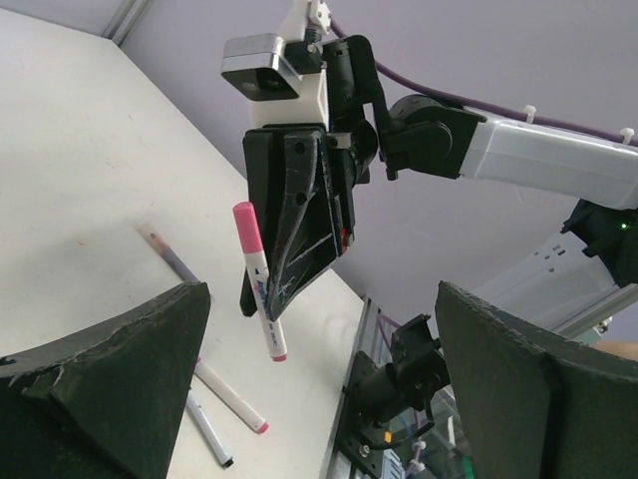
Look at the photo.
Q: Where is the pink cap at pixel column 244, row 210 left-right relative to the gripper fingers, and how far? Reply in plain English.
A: Estimate: 0.045 m left.
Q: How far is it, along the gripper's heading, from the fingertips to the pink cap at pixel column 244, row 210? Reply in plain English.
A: About 0.079 m, forward only.
